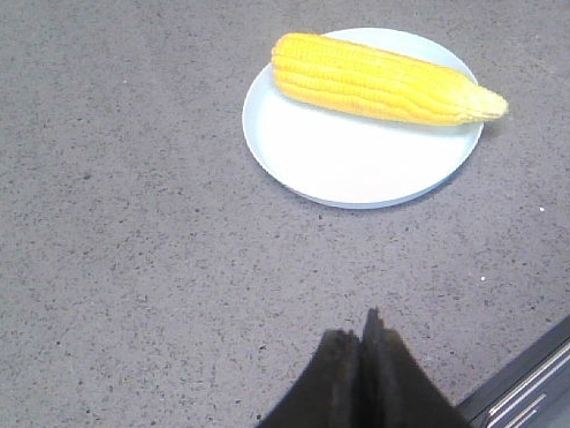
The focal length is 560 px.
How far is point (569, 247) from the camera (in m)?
0.38
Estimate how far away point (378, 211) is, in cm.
39.7
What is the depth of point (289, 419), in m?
0.08
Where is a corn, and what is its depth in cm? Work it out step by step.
Position in the image: (320, 70)
Opposite edges: (272, 59), (505, 113)
Size in the image = sqrt((505 - 272)^2 + (113 - 59)^2) = 239 px
True size: about 17.6 cm
Distance = focal length * true size / size in the image = 560 * 17.6 / 239 = 41.2 cm
